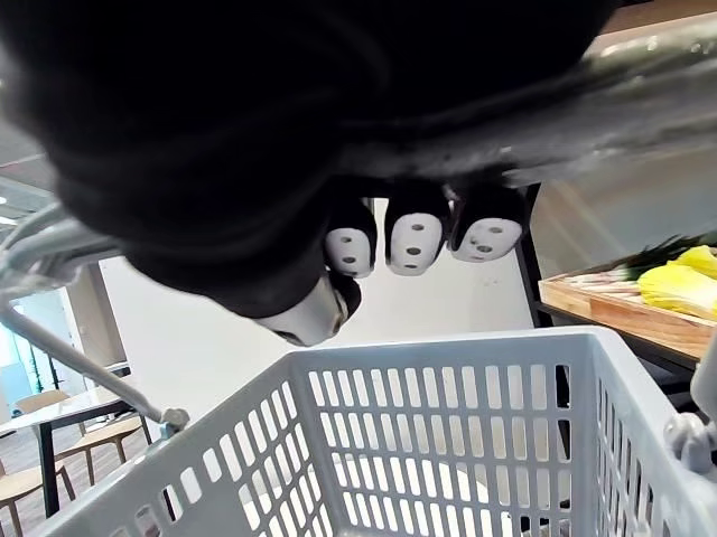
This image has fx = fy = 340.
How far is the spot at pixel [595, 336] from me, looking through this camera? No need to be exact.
21 cm
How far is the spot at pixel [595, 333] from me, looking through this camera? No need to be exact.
22 cm
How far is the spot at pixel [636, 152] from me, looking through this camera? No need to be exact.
6 cm
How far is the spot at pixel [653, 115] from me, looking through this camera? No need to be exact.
5 cm
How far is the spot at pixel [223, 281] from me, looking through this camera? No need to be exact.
7 cm
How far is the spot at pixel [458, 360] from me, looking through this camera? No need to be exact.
25 cm
